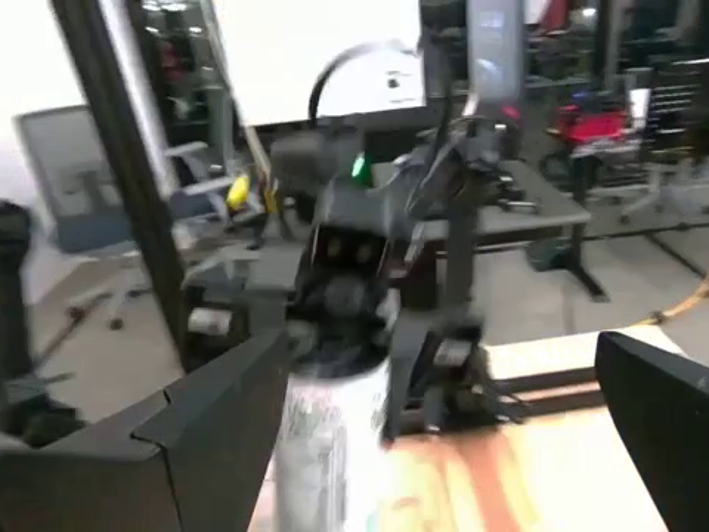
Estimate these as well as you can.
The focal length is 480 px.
* **the surface at [669, 186] camera depth:** 3.23 m
* **nearer the camera, the surface at [247, 374] or the surface at [217, 116]:** The surface at [247, 374]
* **measured depth of the surface at [489, 365]:** 0.83 m
* **estimated depth of the surface at [115, 281]:** 3.26 m
* **proximity winner the surface at [458, 223] vs the surface at [649, 114]:** The surface at [458, 223]
* **direct distance the surface at [247, 374]–the surface at [669, 186]:** 3.96 m
